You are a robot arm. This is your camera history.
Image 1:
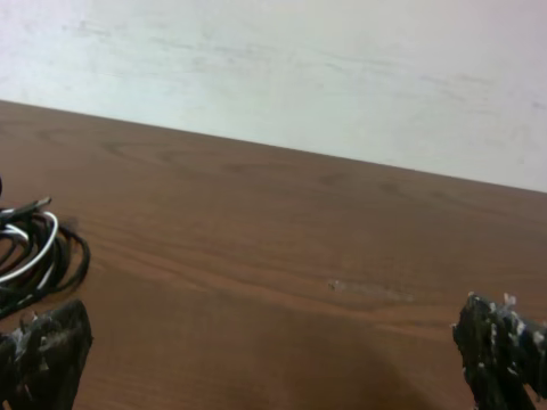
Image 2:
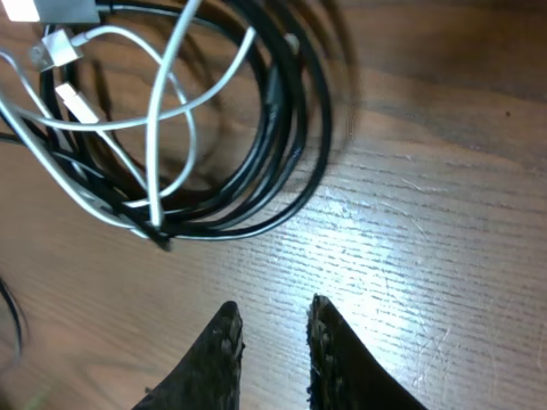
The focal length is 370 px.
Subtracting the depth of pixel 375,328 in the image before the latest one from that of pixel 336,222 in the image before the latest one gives 13 cm.
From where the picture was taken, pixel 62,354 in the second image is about 31 cm away.
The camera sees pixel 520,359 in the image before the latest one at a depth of 7 cm.
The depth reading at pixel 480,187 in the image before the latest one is 58 cm.
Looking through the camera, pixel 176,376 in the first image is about 26 cm away.
